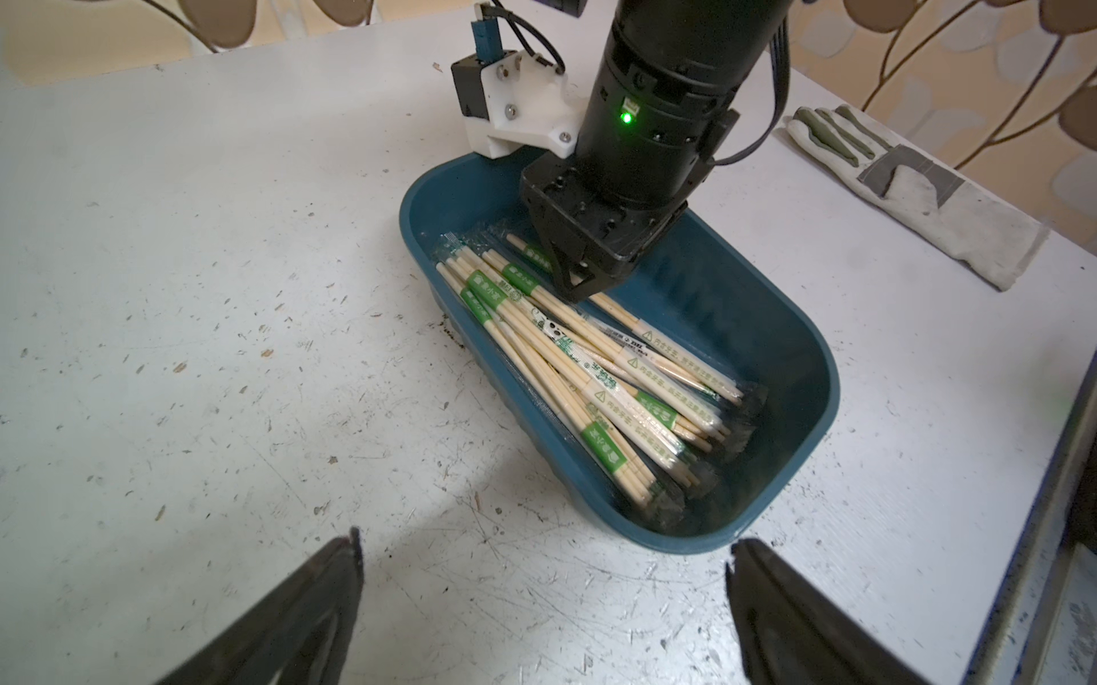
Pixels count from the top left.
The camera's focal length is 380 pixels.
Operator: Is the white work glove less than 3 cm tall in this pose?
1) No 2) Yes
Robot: 2
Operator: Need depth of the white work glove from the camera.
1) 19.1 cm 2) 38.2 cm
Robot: 2
